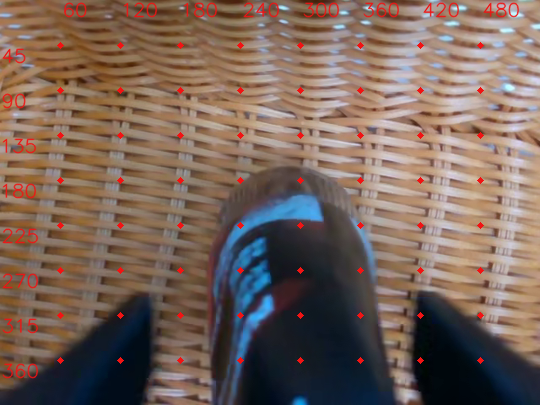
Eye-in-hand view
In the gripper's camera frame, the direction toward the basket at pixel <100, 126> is up.
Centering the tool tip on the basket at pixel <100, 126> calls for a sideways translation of 6.2 centimeters to the left.
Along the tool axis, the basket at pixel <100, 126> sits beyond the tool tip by 8.7 centimeters.
